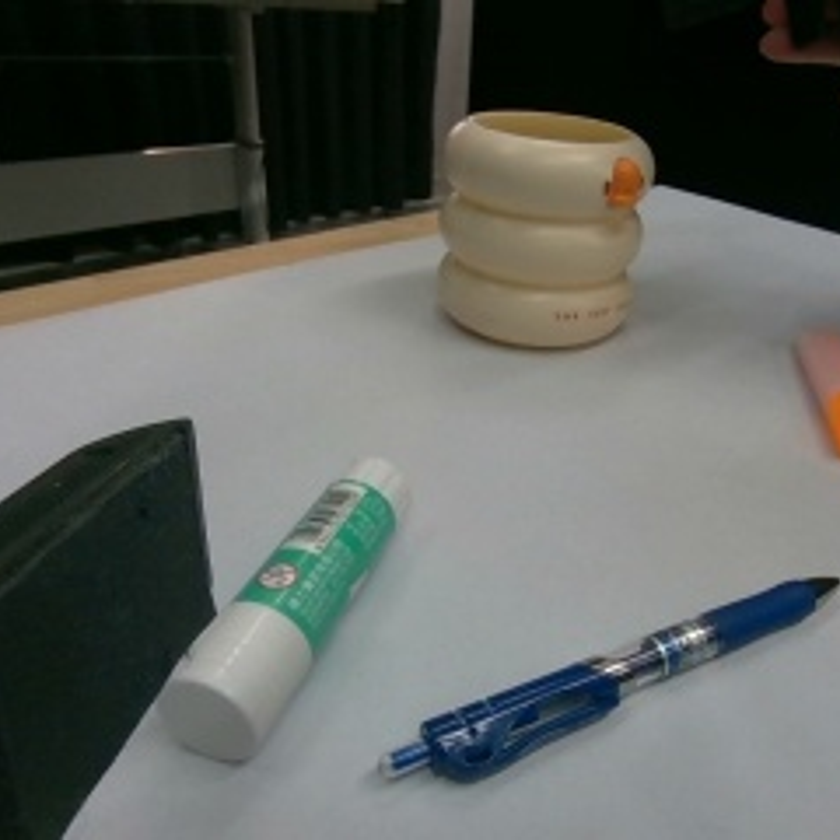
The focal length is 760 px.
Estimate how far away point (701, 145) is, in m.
1.250
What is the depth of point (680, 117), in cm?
126.0
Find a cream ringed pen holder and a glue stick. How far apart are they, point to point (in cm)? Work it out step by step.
Cream ringed pen holder: at (547, 169), depth ≈ 33.1 cm
Glue stick: at (236, 677), depth ≈ 16.7 cm
Offset across the image ≈ 18.3 cm
Depth offset = 33.1 - 16.7 = 16.4 cm
Distance = sqrt(offset across the image^2 + depth offset^2) = sqrt(18.3^2 + 16.4^2) = 24.6 cm
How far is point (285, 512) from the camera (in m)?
0.254
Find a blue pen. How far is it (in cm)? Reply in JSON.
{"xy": [495, 729], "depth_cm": 17.8}
